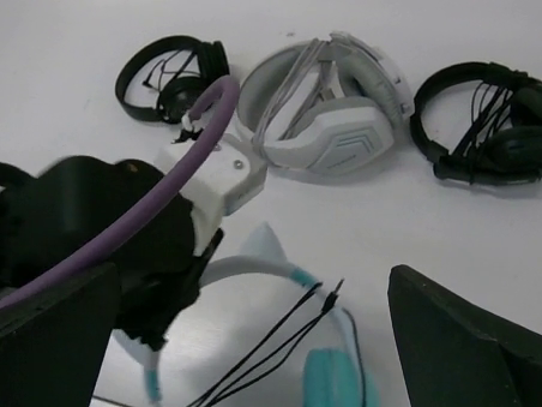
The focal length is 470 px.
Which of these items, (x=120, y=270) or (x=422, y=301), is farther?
(x=120, y=270)

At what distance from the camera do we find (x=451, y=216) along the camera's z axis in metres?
0.55

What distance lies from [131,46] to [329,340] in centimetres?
54.0

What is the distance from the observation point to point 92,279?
0.13 meters

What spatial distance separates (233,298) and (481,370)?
0.47m

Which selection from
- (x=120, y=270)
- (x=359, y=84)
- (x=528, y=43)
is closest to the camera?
(x=120, y=270)

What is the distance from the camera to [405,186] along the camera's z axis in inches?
22.78

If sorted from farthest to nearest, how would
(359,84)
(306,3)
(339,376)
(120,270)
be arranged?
(306,3) > (359,84) > (339,376) > (120,270)

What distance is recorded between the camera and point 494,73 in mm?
594

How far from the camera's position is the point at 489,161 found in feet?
1.75

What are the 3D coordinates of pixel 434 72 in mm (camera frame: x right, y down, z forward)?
(226, -181, 654)

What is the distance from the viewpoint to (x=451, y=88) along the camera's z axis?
632 mm

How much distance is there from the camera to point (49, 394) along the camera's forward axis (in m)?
0.10

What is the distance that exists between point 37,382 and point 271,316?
0.44 metres

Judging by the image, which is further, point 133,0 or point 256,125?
point 133,0

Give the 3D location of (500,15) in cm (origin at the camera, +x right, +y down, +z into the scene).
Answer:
(33.5, -27.4, 68.7)

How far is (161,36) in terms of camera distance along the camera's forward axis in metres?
0.74

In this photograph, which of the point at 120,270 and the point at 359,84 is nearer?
the point at 120,270

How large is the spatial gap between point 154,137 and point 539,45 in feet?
1.81

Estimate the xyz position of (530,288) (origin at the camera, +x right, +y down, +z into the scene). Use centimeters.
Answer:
(28.2, 9.3, 50.6)

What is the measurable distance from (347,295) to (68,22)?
0.64 meters

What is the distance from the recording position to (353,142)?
1.738 feet

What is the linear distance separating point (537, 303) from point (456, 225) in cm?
11.8
